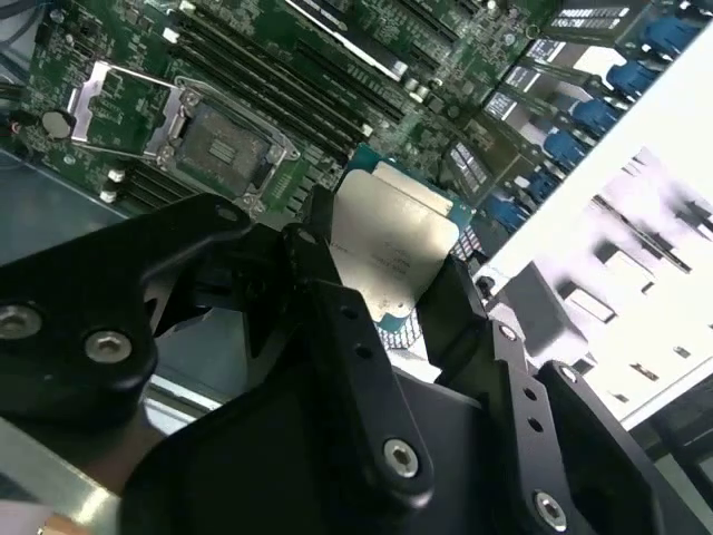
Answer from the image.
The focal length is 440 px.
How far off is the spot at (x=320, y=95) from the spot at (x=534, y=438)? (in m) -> 0.293 m
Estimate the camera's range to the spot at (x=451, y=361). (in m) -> 0.124 m
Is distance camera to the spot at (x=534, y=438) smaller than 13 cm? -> yes
